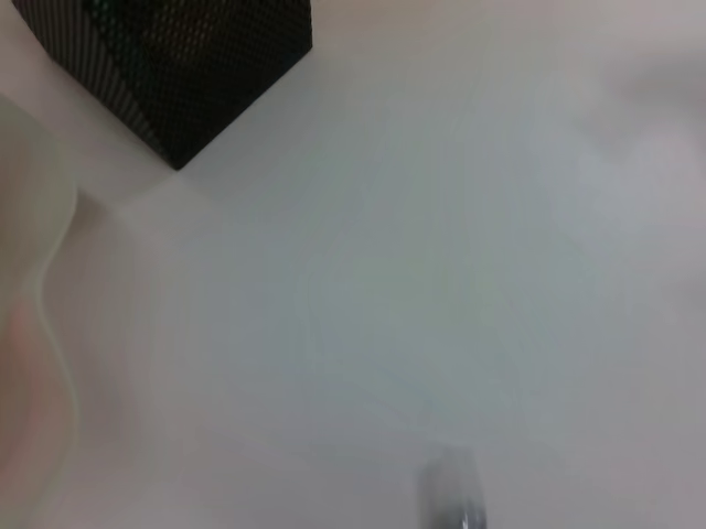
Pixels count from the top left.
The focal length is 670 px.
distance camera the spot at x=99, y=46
I'd estimate 175mm.
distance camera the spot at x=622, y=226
I'd estimate 236mm.
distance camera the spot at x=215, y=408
I'd estimate 215mm.
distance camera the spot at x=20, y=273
I'd estimate 183mm.
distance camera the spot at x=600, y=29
I'd estimate 257mm.
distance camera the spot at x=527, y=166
I'd estimate 241mm.
